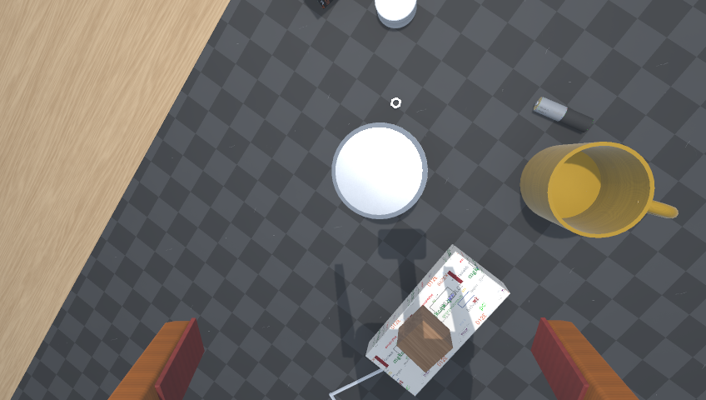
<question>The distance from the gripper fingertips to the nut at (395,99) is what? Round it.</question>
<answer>Approximately 30 cm</answer>
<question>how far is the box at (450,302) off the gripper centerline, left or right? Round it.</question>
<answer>Right: 9 cm</answer>
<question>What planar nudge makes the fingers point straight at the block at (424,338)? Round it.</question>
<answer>Right: 6 cm, down: 18 cm</answer>
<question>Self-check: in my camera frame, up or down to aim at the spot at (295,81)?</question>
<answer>Up</answer>
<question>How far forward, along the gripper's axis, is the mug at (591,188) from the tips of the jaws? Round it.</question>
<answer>Approximately 24 cm</answer>
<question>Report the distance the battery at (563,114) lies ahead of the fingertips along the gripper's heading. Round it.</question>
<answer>Approximately 26 cm</answer>
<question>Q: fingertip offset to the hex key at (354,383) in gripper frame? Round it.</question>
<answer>Left: 0 cm, down: 29 cm, forward: 20 cm</answer>
